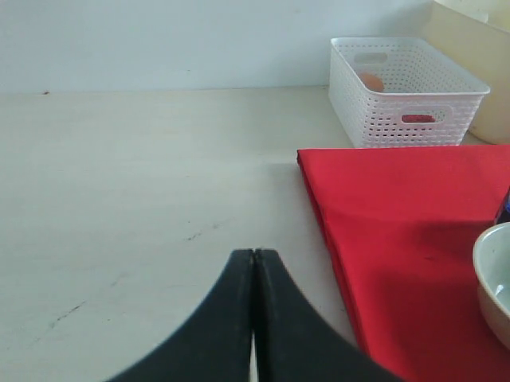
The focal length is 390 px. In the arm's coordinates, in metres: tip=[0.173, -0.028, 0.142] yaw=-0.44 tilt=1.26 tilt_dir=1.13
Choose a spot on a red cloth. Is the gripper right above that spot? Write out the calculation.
Red cloth: pixel (402, 214)
Going straight down, the gripper lands: below the picture
Error right in the picture ≈ 0.147 m
Error up in the picture ≈ 0.207 m
Picture right, in the arm's axes = (cos(yaw), sin(yaw)) = (cos(-0.44), sin(-0.44)) = (0.905, -0.426)
Picture up, in the arm's axes = (-sin(yaw), cos(yaw)) = (0.426, 0.905)
Move = error right × picture right + error up × picture up = 0.147 × (0.905, -0.426) + 0.207 × (0.426, 0.905) = (0.221, 0.125) m
Target = tip + move = (0.173, -0.028) + (0.221, 0.125) = (0.394, 0.097) m
Distance to move = √(0.221² + 0.125²) = 0.254 m
Lined up (within 0.02 m)? 0.254 ≥ 0.02, so no
